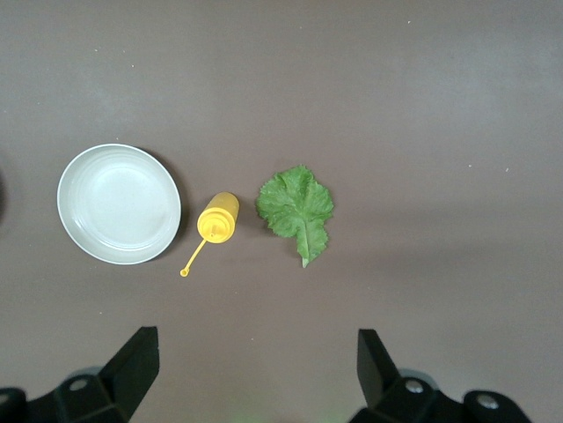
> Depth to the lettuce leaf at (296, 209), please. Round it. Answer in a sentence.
From the viewpoint of this photo, the lettuce leaf at (296, 209) is 22 in away.
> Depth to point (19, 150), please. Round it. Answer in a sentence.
From the viewpoint of this photo, point (19, 150) is 22 in away.
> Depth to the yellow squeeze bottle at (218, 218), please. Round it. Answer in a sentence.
From the viewpoint of this photo, the yellow squeeze bottle at (218, 218) is 17 in away.
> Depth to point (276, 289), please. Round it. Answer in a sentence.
From the viewpoint of this photo, point (276, 289) is 24 in away.
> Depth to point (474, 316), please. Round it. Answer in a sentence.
From the viewpoint of this photo, point (474, 316) is 25 in away.
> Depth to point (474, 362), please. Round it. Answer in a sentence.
From the viewpoint of this photo, point (474, 362) is 25 in away.
